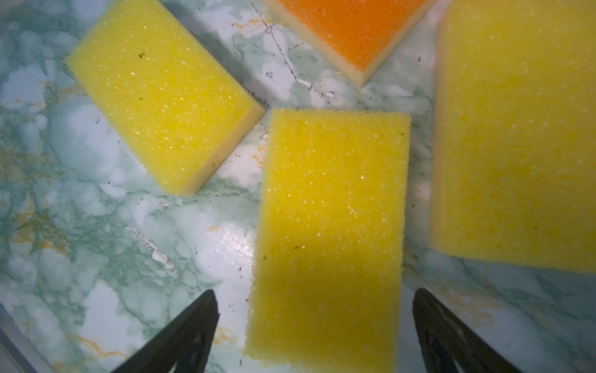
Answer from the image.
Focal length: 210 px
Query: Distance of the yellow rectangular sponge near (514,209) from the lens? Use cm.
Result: 9.0
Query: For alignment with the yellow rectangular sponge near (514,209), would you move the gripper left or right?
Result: right
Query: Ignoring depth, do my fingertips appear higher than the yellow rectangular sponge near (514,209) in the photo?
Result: no
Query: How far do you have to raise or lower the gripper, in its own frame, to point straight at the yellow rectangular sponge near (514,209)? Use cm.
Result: up: 3.8
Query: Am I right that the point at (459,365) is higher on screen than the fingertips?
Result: no
